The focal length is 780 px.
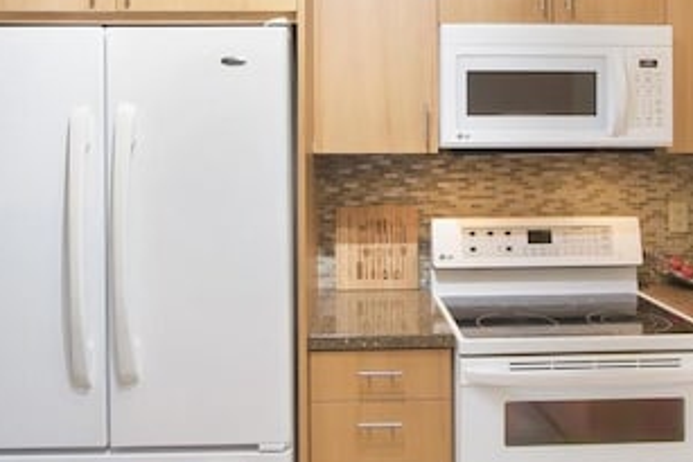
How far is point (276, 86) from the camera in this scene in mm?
1903

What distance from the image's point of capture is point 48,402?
6.52 feet

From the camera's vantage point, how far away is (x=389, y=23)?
7.44ft

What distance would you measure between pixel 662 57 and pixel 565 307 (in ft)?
2.71

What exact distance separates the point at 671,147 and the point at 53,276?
1803mm

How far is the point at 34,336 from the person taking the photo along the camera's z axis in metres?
1.97

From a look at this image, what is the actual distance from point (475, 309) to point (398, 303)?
237 mm

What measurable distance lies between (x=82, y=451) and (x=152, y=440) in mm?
174

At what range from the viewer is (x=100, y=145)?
1.90 metres

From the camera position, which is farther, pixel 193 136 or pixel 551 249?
pixel 551 249

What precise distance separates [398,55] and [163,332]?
3.37 ft

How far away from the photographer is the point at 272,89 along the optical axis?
1.90 m

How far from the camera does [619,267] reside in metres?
2.57

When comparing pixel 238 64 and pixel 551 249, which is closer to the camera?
pixel 238 64

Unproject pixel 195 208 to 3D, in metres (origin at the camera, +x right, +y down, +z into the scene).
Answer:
(-0.37, -0.06, 1.93)

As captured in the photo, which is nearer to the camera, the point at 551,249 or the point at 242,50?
the point at 242,50

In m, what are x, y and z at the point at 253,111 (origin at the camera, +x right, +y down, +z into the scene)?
(-0.23, -0.30, 1.90)

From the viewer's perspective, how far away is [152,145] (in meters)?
1.91

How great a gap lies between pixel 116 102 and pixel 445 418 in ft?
3.83

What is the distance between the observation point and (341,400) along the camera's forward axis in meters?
2.09

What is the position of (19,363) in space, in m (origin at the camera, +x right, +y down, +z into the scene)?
(-0.79, 0.32, 1.98)
